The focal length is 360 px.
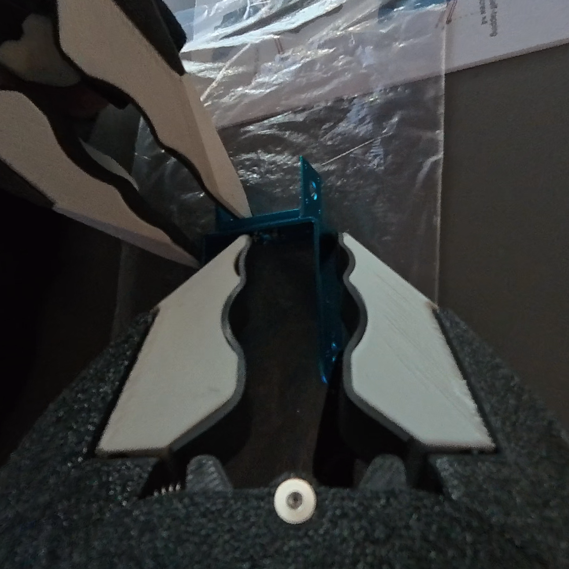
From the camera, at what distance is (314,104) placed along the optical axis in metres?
0.17

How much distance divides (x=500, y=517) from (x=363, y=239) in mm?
114

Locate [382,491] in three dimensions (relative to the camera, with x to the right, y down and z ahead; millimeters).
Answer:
(15, 31, 53)

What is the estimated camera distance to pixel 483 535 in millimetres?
48

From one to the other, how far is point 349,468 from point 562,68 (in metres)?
0.17

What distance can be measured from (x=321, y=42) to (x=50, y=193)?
14.2 cm

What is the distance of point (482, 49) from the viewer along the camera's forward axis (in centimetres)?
13.8

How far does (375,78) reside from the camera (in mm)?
157

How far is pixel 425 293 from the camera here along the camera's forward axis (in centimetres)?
13.9

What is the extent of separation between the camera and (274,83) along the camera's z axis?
183 millimetres

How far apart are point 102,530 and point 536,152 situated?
0.16 meters

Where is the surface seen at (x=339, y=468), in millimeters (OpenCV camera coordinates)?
(23, 75, 147)

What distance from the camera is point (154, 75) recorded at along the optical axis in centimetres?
12.9

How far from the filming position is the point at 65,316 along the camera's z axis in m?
0.24

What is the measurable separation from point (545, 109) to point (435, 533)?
148mm

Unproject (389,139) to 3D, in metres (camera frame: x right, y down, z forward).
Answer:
(0.047, -0.064, 0.152)

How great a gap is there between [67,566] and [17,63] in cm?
17.0

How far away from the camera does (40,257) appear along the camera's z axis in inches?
9.56
